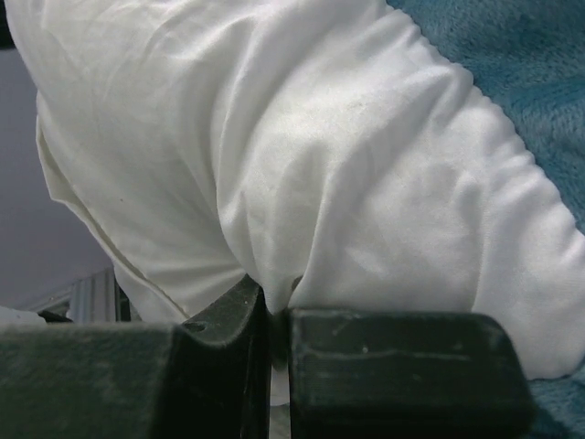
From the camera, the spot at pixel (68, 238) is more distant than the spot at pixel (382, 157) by sixty-two centimetres.
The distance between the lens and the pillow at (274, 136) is ten centimetres.
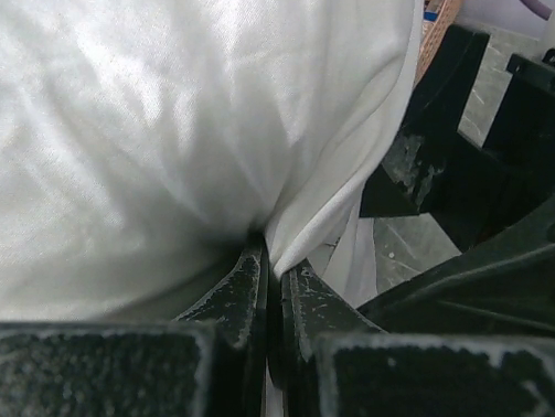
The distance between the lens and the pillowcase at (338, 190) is thirteen centimetres.
